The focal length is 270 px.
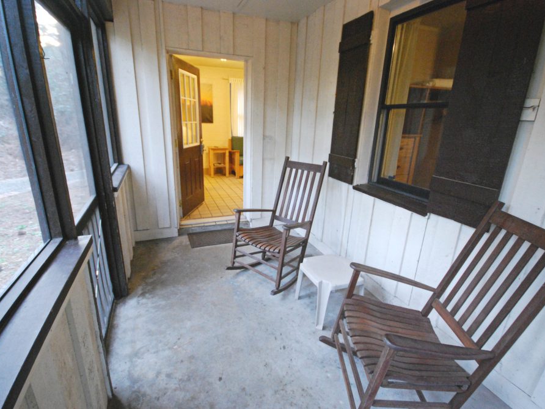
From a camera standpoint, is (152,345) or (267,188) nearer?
(152,345)

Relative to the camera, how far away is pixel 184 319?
1982 millimetres

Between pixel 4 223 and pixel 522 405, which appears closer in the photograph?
pixel 4 223

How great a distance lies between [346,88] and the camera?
8.30 ft

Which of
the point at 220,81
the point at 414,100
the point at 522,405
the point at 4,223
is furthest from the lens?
the point at 220,81

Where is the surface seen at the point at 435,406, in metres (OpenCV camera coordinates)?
(0.72, 0.89, 1.25)

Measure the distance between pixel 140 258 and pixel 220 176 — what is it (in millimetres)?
4047

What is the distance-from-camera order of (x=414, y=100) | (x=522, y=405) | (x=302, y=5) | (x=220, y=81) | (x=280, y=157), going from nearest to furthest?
(x=522, y=405) → (x=414, y=100) → (x=302, y=5) → (x=280, y=157) → (x=220, y=81)

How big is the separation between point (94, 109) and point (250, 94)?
80.1 inches

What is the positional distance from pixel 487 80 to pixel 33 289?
2.13m

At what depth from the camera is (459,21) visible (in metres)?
1.77

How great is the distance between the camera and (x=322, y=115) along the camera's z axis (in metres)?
3.00

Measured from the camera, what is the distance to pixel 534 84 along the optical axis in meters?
1.33

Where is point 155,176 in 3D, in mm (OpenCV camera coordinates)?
(-1350, -315, 3104)

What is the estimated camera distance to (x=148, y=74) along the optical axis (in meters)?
2.82

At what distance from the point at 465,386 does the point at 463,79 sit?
1517 millimetres

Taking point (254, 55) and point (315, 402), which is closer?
point (315, 402)

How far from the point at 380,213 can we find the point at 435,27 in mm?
1342

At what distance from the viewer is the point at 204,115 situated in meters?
6.68

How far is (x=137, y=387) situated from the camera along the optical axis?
1.46m

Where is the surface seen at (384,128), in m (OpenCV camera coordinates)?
(0.95, -0.65, 2.37)

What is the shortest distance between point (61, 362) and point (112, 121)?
251 cm

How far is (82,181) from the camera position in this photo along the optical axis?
5.39 feet
